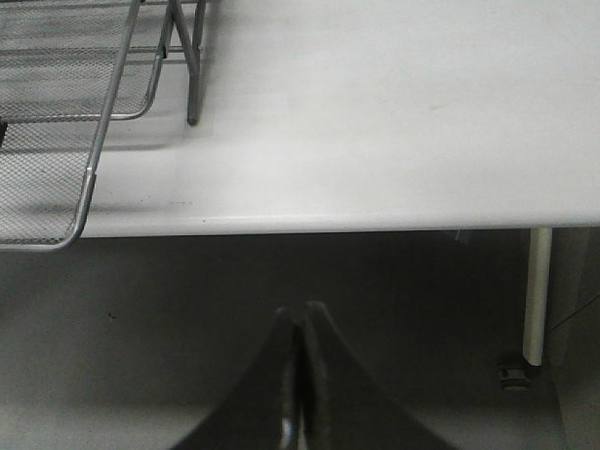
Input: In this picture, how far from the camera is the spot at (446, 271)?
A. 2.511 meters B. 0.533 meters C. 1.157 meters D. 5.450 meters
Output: C
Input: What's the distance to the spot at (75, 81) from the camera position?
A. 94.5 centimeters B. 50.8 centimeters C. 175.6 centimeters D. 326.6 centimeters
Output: B
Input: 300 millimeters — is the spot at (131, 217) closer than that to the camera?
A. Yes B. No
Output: B
